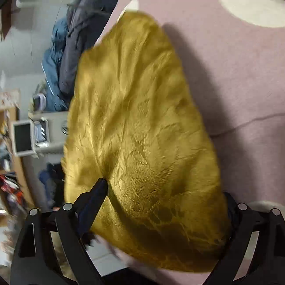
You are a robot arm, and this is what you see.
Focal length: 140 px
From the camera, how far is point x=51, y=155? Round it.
About 1.28 m

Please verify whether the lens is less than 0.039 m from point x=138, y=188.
No

